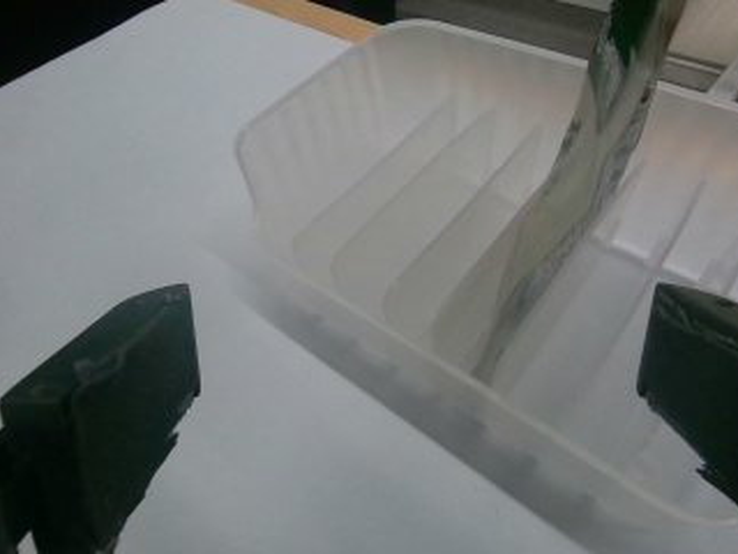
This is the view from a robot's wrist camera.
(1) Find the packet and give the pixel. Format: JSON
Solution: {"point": [580, 197]}
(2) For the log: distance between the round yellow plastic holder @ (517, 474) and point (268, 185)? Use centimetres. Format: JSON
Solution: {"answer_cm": null}
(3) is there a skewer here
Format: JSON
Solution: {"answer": false}
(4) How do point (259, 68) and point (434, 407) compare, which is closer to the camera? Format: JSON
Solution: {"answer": "point (434, 407)"}
